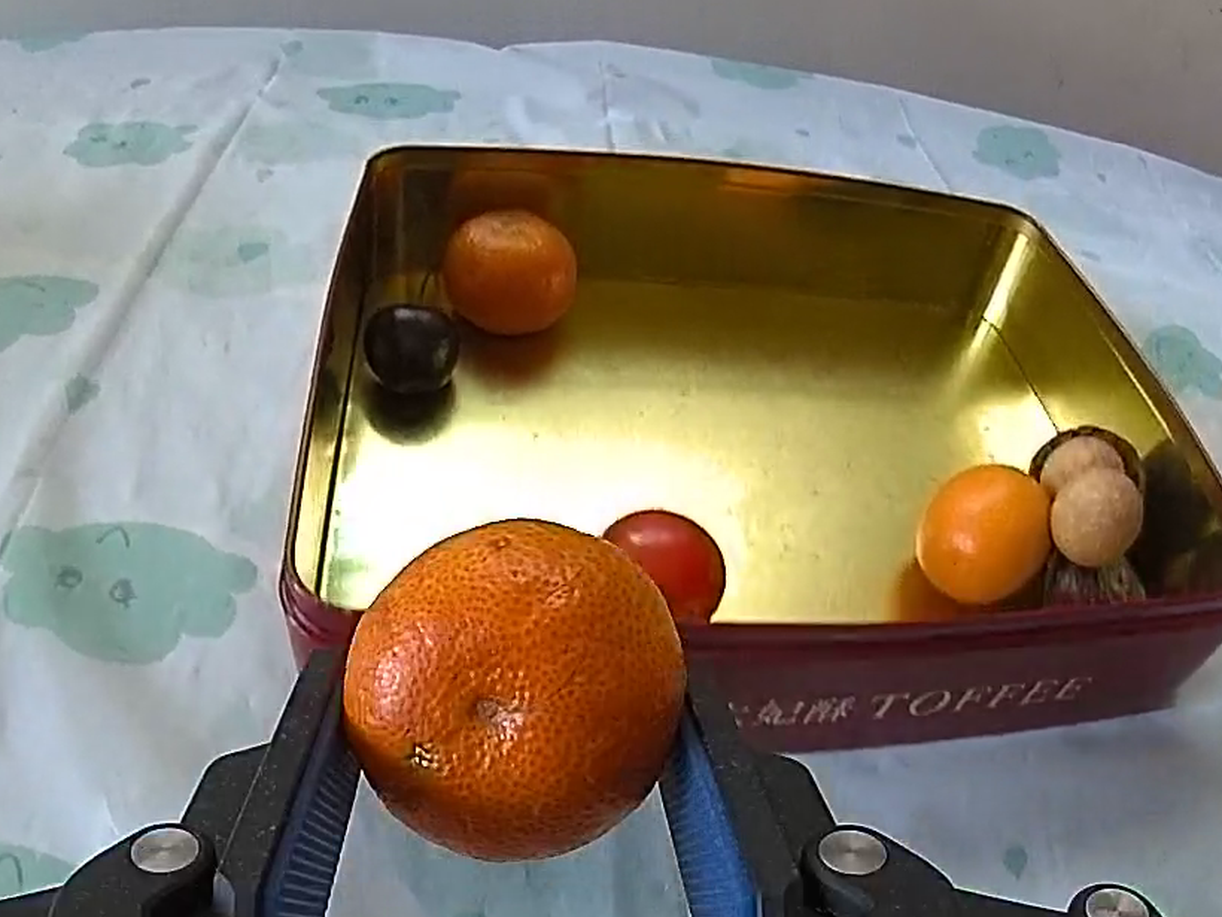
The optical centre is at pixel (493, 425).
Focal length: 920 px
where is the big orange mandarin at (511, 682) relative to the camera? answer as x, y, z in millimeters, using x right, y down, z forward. (1, 26, 96)
